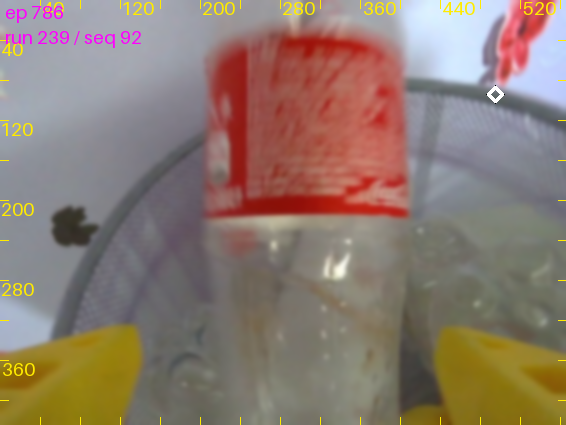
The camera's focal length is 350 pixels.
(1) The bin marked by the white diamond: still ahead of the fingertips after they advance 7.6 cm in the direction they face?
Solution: yes
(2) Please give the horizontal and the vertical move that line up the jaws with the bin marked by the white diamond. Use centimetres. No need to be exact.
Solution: right 11 cm, up 4 cm
